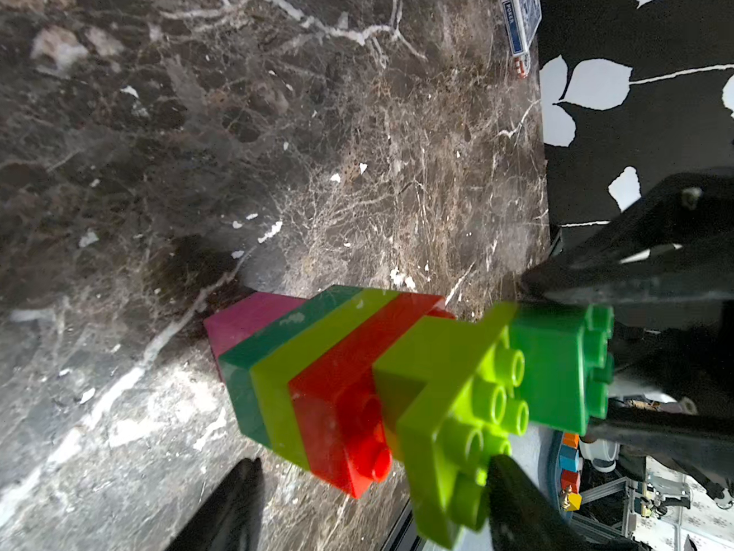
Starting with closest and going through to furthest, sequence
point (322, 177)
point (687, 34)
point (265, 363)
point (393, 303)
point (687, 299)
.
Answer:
point (687, 299) < point (265, 363) < point (393, 303) < point (322, 177) < point (687, 34)

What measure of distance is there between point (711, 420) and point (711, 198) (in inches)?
2.51

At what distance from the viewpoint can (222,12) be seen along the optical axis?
0.166m

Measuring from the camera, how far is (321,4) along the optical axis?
0.211m

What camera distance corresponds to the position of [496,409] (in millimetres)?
100

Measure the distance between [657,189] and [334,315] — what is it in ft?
0.400

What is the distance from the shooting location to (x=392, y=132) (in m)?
0.274

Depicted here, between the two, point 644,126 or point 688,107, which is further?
point 644,126

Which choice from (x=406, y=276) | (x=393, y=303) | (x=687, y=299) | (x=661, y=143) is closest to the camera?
(x=687, y=299)

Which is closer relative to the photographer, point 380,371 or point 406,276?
point 380,371

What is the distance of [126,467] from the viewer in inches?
5.89

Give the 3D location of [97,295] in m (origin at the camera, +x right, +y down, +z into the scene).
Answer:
(-0.098, 0.006, 0.137)

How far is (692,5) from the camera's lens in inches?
19.64

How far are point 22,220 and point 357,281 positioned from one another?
170 mm

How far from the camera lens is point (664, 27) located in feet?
1.720

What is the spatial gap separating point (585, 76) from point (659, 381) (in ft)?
2.032

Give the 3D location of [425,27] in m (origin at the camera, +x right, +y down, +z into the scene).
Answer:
(0.048, -0.190, 0.300)

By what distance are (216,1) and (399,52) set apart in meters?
0.149

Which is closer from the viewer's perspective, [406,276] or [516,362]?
[516,362]

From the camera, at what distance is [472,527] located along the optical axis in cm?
8.8

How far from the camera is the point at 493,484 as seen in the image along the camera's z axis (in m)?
0.092

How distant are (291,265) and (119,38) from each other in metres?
0.116

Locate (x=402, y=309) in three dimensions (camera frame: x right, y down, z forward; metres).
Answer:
(0.013, 0.011, 0.138)
